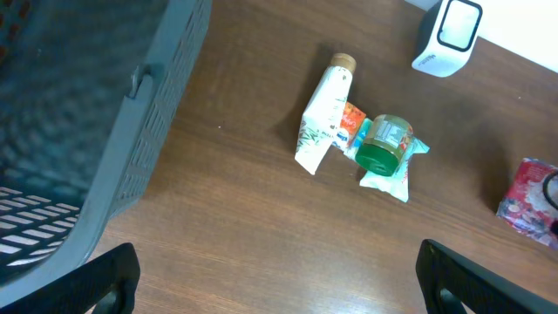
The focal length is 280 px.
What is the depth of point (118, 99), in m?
0.418
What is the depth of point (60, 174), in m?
0.388
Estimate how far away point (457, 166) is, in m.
0.560
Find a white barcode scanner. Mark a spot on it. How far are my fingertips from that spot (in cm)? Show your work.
Where the fingertips would meet: pixel (277, 257), depth ≈ 9.5 cm
White barcode scanner: pixel (450, 23), depth ≈ 50.7 cm
Forward = object depth - fingertip depth = 50.7 - 9.5 = 41.2 cm
Right of the fingertips ≈ 30.9 cm
Down from the fingertips ≈ -27.7 cm
Distance = √(forward² + right² + down²) = √(41.2² + 30.9² + (-27.7)²) = 58.5 cm
